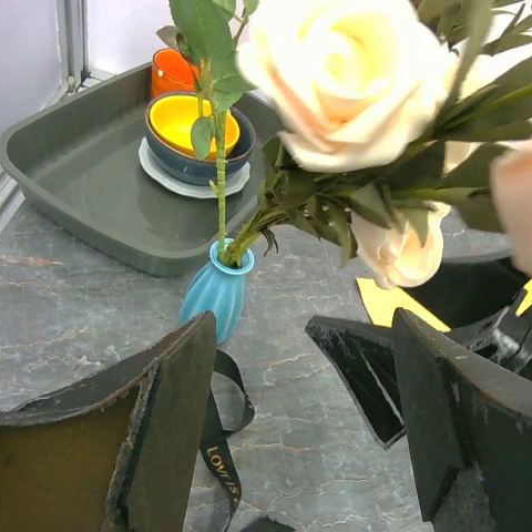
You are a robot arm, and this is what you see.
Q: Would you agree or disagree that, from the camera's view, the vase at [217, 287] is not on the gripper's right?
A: agree
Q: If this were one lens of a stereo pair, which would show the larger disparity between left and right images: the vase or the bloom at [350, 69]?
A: the bloom
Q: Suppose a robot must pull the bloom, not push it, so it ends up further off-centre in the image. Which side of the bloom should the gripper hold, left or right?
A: right
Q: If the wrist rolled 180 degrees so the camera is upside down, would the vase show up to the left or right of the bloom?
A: right
